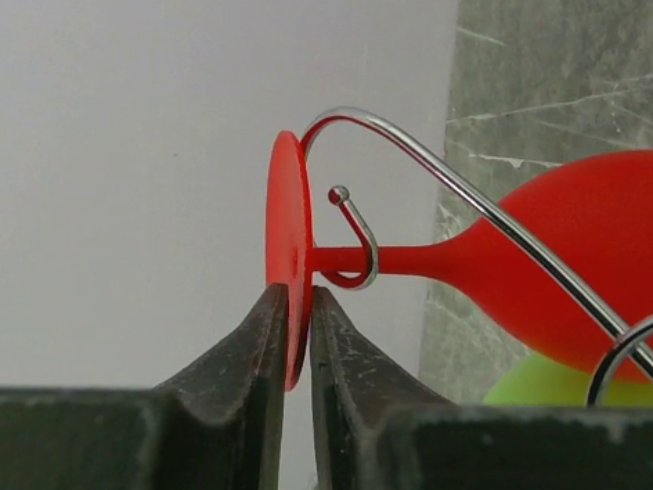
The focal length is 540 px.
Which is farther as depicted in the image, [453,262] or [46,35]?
[46,35]

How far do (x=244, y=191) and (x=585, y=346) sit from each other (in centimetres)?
33.1

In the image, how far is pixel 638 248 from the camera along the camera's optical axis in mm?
162

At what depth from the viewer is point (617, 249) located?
0.16 meters

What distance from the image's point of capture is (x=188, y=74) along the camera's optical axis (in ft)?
1.33

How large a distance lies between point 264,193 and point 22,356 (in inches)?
8.84

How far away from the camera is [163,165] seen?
412 mm

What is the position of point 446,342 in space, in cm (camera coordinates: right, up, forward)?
(12.6, -10.3, 57.9)

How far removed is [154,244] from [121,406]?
1.329 feet

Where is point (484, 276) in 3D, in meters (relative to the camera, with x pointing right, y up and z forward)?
(0.049, -0.010, 0.170)

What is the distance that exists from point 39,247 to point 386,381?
1.178 feet

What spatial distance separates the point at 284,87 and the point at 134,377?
0.882 feet

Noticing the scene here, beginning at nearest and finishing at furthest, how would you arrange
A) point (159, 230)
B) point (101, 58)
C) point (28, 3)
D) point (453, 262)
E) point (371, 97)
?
point (453, 262)
point (28, 3)
point (101, 58)
point (159, 230)
point (371, 97)

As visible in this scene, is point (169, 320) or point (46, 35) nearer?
point (46, 35)

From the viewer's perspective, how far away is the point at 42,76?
13.86 inches

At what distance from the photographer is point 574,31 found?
1.438ft

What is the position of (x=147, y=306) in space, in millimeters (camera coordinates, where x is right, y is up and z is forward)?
(-144, -49, 429)

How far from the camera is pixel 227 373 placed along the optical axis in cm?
8.9

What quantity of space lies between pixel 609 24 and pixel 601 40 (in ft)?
0.04

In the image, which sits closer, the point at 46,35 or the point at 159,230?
the point at 46,35

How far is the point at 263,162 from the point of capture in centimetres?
45.9

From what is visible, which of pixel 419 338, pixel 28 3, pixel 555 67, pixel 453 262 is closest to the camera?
pixel 453 262

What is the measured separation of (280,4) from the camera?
1.426 feet
